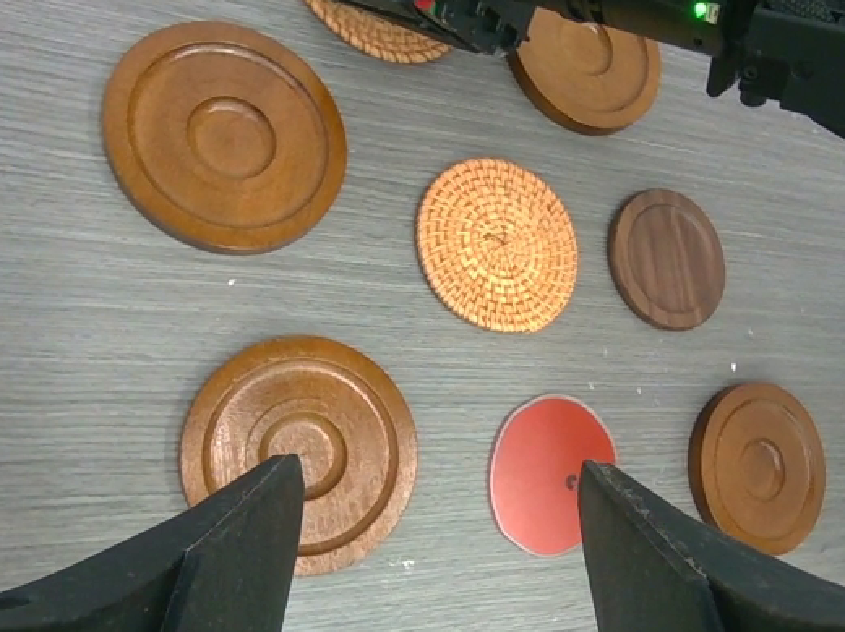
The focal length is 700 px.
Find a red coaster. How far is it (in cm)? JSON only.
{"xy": [553, 436], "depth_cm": 38.7}
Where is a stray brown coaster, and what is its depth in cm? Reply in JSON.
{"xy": [495, 234], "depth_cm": 38.2}
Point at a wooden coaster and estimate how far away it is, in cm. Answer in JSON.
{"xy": [224, 133], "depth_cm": 32.5}
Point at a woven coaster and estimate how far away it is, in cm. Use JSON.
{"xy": [377, 36], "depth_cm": 36.7}
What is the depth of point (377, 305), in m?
0.354
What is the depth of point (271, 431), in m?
0.316
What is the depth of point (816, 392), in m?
0.482
